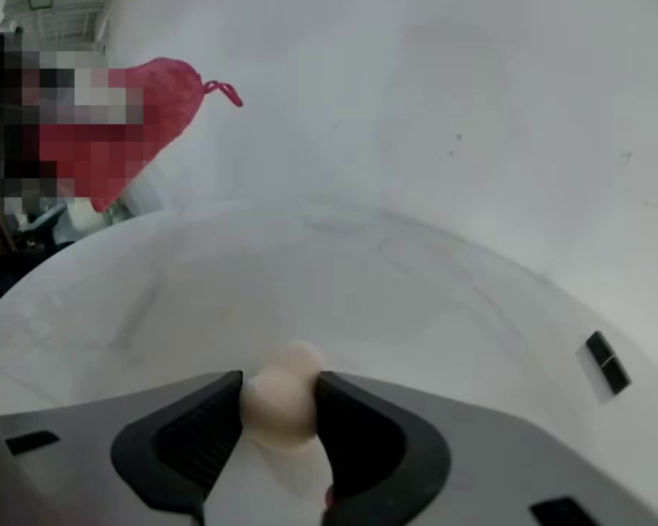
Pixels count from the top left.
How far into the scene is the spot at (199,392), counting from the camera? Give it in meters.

Its depth is about 0.073 meters.

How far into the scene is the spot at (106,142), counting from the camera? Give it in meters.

Its depth is about 0.082 meters.

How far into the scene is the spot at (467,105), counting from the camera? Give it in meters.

Its depth is about 0.245 meters.

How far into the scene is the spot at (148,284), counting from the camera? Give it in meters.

Its depth is about 0.165 meters.

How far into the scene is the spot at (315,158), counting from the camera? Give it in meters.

Its depth is about 0.406 meters.

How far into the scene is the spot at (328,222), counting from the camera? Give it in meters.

Its depth is about 0.305 meters.

